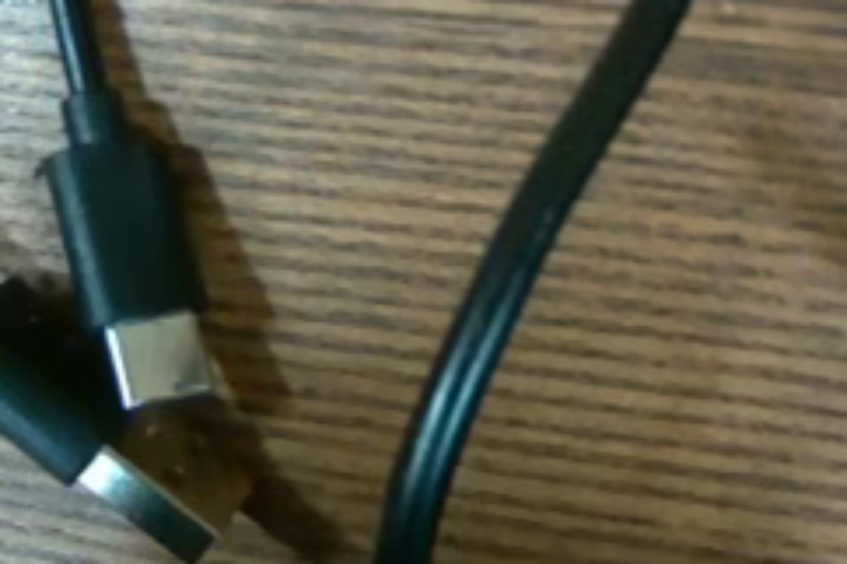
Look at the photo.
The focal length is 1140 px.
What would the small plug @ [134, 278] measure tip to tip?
Roughly 0.028 meters

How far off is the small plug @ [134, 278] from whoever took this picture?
Roughly 0.096 meters

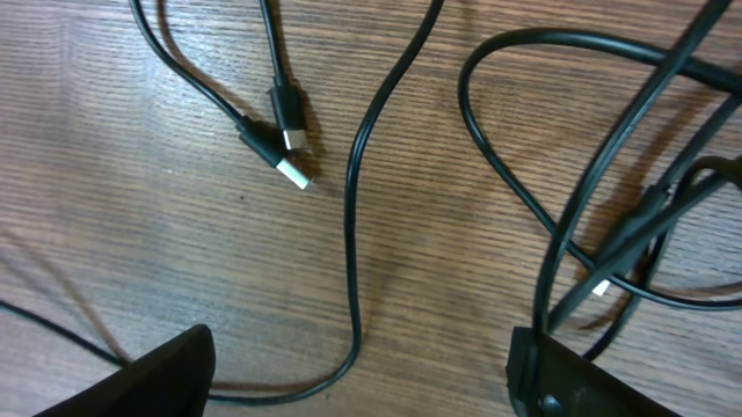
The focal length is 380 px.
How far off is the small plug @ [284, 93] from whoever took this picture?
Roughly 0.132 meters

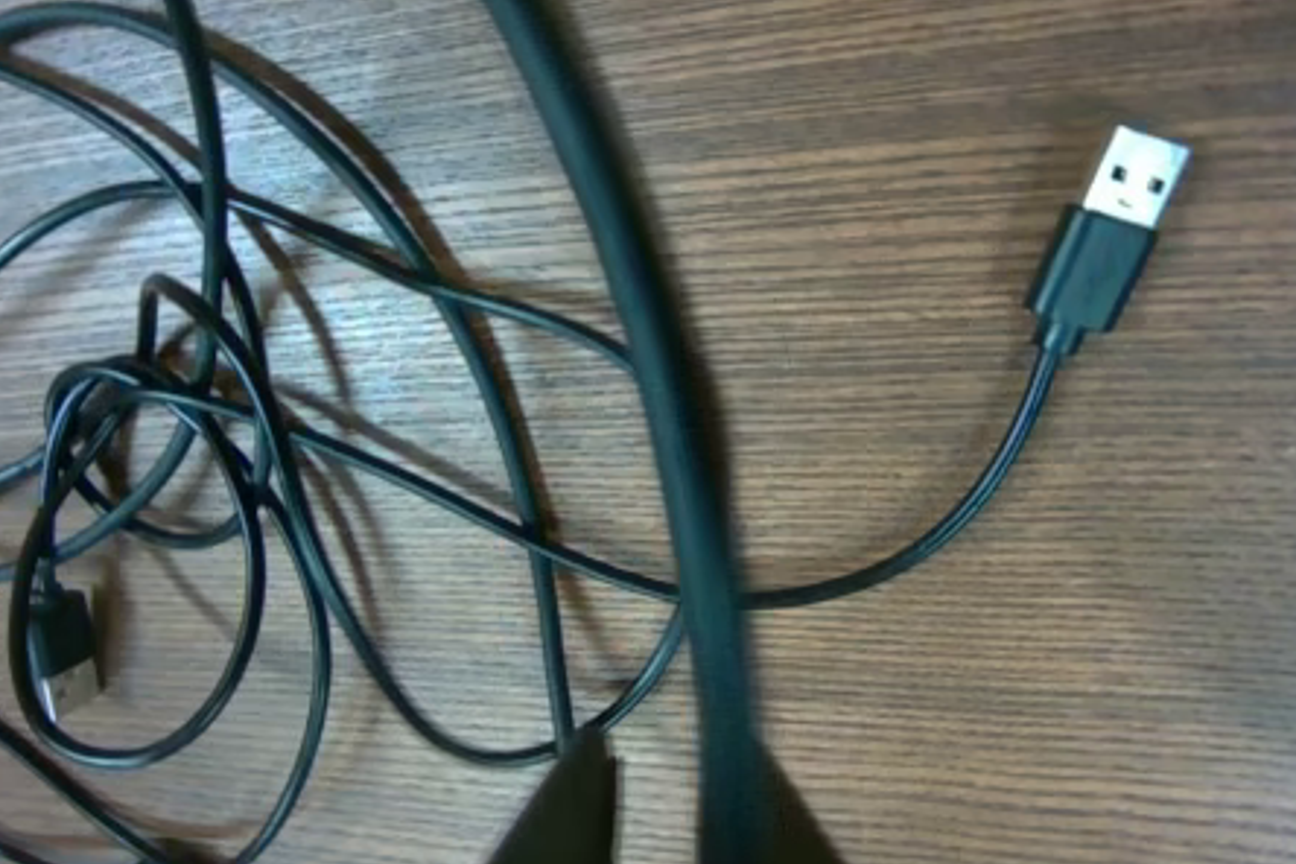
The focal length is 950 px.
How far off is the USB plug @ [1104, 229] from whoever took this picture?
Roughly 0.142 meters

